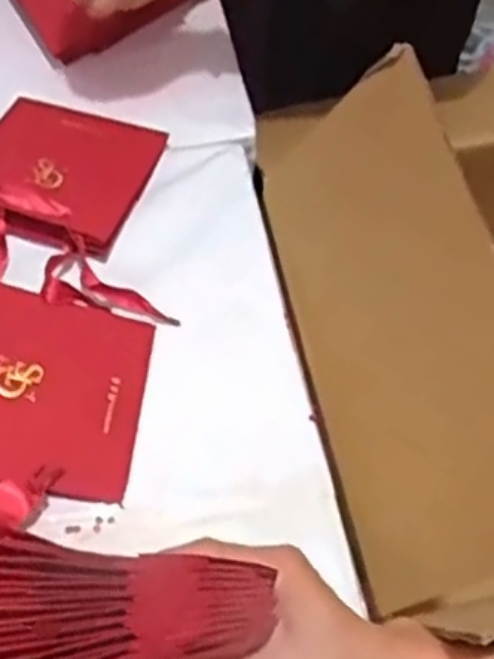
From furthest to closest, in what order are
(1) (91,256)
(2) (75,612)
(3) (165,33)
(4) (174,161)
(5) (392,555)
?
(3) (165,33), (4) (174,161), (1) (91,256), (5) (392,555), (2) (75,612)

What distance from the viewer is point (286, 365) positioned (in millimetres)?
647

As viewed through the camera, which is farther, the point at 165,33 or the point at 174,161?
the point at 165,33

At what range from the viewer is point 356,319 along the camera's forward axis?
24.75 inches

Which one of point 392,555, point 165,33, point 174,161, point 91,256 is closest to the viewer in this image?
point 392,555

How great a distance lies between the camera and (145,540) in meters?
0.588

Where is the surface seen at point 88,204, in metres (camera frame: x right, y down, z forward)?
(-0.127, -0.100, 0.693)

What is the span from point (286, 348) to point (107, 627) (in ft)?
0.924

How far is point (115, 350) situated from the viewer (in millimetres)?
633

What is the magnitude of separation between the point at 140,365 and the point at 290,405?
0.369ft

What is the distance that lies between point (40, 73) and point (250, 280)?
11.26 inches

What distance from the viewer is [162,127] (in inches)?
29.47

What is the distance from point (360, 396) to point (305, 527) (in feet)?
0.328

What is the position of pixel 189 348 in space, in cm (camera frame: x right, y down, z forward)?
(-4.3, 1.4, 64.8)

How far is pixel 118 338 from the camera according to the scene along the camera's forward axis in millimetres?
638

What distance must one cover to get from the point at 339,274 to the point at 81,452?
8.77 inches

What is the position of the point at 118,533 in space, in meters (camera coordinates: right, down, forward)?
(-0.086, 0.135, 0.583)

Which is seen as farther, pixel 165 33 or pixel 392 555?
pixel 165 33

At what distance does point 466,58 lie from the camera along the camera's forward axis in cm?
133.1

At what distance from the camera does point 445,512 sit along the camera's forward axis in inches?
22.79

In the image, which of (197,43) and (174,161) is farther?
(197,43)

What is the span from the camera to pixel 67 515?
1.909 feet

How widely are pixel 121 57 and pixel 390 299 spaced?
1.324 feet
